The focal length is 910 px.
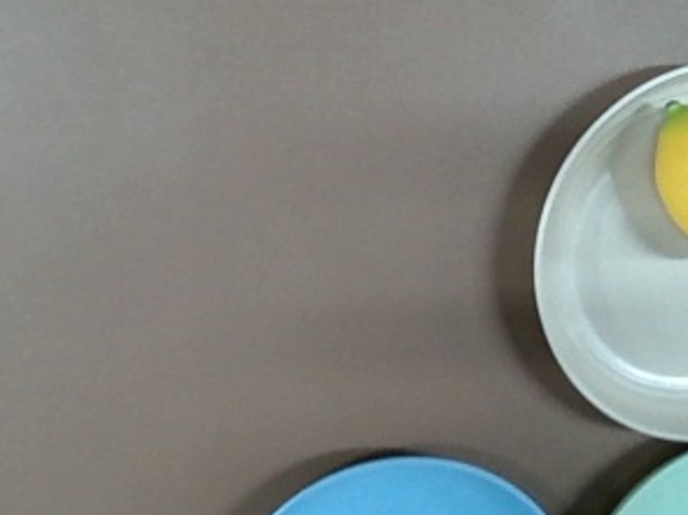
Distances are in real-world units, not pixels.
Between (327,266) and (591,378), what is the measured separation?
15.1cm

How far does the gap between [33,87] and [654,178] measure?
0.315m

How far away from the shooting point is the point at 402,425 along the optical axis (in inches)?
19.14

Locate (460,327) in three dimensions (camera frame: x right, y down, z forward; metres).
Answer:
(0.062, 0.038, 0.482)

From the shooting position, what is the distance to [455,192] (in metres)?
0.470

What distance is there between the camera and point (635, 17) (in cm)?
46.9

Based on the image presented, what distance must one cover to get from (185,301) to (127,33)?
134mm

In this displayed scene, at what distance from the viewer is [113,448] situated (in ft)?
1.530

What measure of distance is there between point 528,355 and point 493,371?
2.1cm

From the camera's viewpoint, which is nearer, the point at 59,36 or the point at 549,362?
the point at 59,36

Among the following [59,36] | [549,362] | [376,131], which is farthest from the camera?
[549,362]

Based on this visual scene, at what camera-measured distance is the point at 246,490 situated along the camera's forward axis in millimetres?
480

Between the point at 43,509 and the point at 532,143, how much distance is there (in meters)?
0.320

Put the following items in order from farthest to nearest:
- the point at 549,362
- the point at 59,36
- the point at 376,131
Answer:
the point at 549,362 → the point at 376,131 → the point at 59,36

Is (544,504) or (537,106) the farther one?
(544,504)

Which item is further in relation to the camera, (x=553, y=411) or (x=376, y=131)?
(x=553, y=411)

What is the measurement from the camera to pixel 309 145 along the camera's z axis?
456 mm

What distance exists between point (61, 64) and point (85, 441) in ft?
0.628

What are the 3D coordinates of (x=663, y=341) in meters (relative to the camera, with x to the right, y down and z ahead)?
(0.172, 0.046, 0.489)

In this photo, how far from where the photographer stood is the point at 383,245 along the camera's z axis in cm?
47.0

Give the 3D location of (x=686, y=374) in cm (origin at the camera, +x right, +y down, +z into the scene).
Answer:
(18.6, 6.4, 49.3)

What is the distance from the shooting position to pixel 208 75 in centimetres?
44.4

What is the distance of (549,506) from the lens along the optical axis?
506 mm
